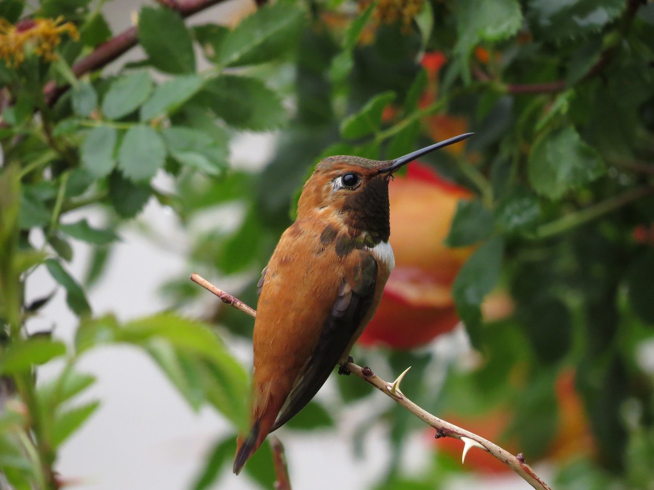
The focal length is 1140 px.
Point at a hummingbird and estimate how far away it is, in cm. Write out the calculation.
Location: (320, 287)
Opposite edges: (236, 472), (375, 161)
Span in pixels = √((375 − 236)² + (472 − 161)²) = 341 px
Physical span ≈ 5.7 cm
Distance from the camera = focal length × physical span / span in pixels = 1140 × 5.7 / 341 = 19.1 cm
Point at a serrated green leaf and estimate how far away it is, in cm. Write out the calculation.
Location: (477, 285)
Opposite edges: (473, 345), (490, 239)
Span in pixels = √((490 − 473)² + (345 − 239)²) = 107 px
Physical span ≈ 2.0 cm
Distance from the camera = focal length × physical span / span in pixels = 1140 × 2.0 / 107 = 21.3 cm
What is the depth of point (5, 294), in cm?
14.2
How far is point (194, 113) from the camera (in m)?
0.222
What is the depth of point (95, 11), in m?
0.213
